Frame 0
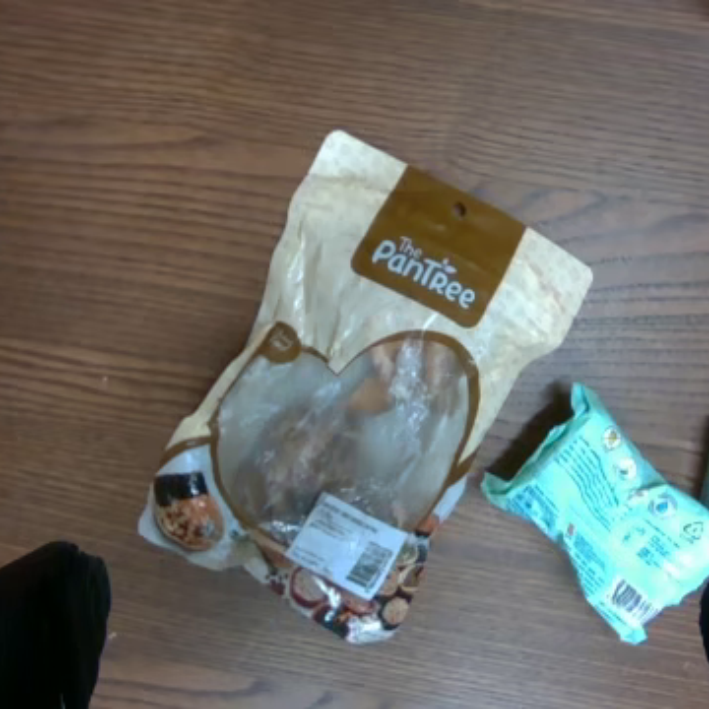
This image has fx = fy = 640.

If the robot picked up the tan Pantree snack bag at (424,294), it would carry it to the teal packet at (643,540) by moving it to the right in the frame.
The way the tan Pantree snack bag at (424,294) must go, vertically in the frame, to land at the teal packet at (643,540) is down.
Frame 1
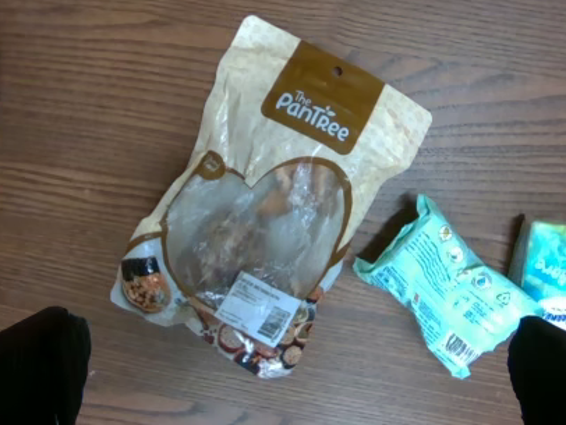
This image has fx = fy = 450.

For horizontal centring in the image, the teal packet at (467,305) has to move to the left.
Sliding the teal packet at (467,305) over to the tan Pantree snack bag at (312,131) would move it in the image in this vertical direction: up.
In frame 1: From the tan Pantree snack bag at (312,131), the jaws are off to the left as seen in the photo.
